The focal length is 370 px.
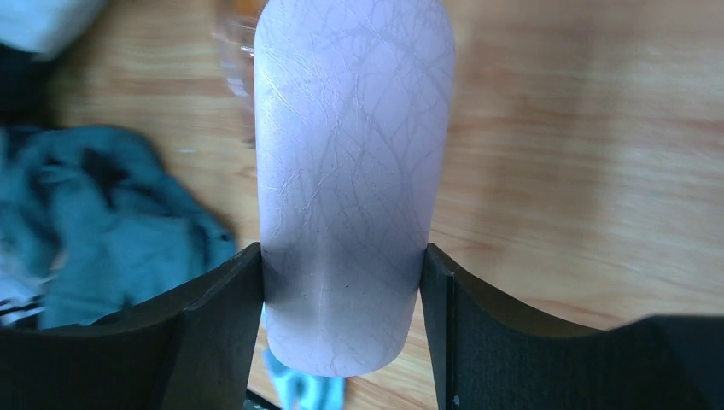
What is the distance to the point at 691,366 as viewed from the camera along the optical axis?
0.103 feet

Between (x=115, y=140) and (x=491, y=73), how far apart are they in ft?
1.114

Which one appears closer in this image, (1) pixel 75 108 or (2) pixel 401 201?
(2) pixel 401 201

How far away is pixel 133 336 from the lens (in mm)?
59

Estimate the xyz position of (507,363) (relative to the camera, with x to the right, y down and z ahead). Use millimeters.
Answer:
(25, 27, 61)

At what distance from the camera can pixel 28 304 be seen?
0.482m

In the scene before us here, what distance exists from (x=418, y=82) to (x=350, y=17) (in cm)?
2.5

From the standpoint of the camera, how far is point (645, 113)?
15.3cm

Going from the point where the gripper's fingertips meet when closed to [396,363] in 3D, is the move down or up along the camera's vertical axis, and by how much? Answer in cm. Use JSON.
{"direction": "down", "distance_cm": 8.7}

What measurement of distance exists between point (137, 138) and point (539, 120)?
1.116 ft

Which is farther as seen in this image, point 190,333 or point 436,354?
point 436,354

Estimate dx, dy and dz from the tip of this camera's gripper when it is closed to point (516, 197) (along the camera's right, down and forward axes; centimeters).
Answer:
(8.6, -2.2, 3.6)

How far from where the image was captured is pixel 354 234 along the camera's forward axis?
115 millimetres

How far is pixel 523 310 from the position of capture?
0.080 meters

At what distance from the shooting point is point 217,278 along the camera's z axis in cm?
10.1

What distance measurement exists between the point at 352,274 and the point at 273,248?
0.092 ft

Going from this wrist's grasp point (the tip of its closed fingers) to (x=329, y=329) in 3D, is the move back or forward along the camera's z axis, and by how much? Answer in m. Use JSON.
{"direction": "back", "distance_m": 0.025}

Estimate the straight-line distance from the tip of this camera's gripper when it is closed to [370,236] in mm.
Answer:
35

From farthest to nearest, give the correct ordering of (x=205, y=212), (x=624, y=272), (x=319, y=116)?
(x=205, y=212) > (x=624, y=272) > (x=319, y=116)

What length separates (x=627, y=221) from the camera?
163mm

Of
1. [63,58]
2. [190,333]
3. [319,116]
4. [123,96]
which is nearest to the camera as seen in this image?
[190,333]

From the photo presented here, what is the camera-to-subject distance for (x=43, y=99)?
45.6 centimetres

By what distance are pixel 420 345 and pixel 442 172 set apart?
0.111 meters

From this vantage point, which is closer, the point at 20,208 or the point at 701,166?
the point at 701,166

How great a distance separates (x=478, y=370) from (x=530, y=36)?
0.156 m

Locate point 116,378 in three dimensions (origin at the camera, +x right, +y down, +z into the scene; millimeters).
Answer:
(-37, 27, 56)

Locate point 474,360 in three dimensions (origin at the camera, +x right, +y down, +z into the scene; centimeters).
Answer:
(2.5, 3.4, 7.8)
